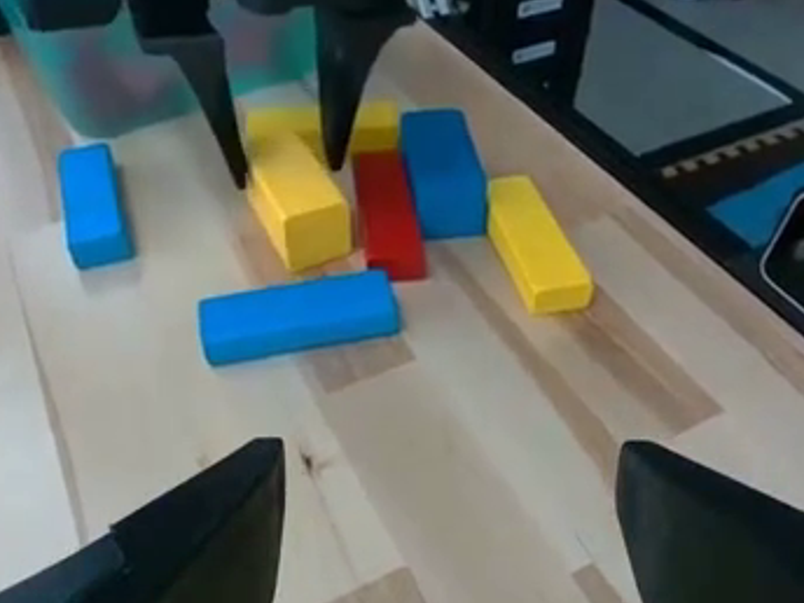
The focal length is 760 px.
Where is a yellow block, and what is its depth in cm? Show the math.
Position in the image: (552, 276)
Edges: (505, 261), (560, 231)
Apparent span = sqrt((560 - 505)**2 + (261 - 231)**2) = 63 px
Actual span ~ 2.7 cm
Depth = focal length * actual span / apparent span = 760 * 2.7 / 63 = 32.6 cm
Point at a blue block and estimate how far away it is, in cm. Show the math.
Position in the image: (340, 309)
Edges: (200, 334), (395, 299)
Apparent span = sqrt((395 - 200)**2 + (334 - 299)**2) = 198 px
Actual span ~ 7.5 cm
Depth = focal length * actual span / apparent span = 760 * 7.5 / 198 = 28.8 cm
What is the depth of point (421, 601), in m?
0.227
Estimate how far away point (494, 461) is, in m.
0.260
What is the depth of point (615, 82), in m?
1.979
